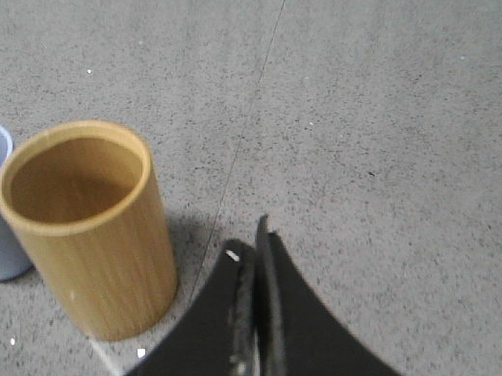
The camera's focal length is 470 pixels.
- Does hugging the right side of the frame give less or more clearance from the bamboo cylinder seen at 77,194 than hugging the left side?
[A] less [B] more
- B
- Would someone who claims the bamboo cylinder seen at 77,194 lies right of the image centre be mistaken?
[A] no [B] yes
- B
